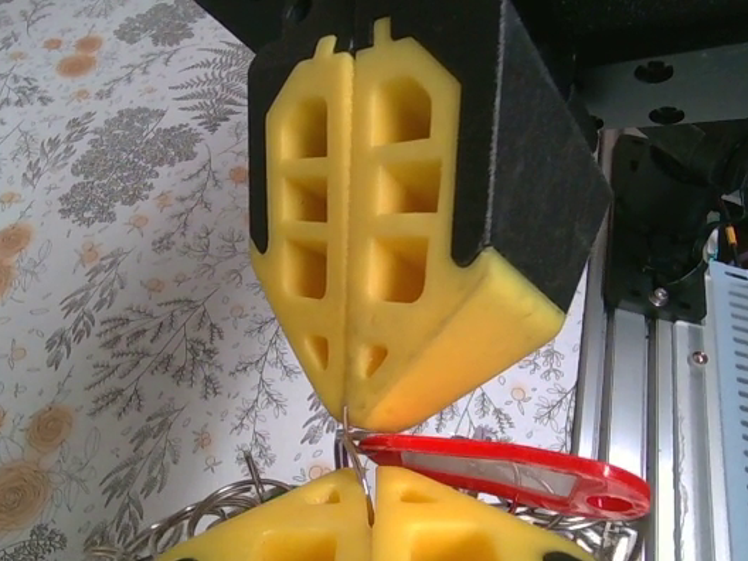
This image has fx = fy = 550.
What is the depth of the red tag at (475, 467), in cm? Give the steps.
Actual span ≈ 5.3 cm
Edge pixels: (355, 443), (650, 502)
Span in pixels = √((650 - 355)² + (502 - 443)²) = 301 px
Distance from the camera = focal length × actual span / span in pixels = 550 × 5.3 / 301 = 9.7 cm
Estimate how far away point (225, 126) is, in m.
0.52
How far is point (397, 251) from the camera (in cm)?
8.9
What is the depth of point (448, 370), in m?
0.09
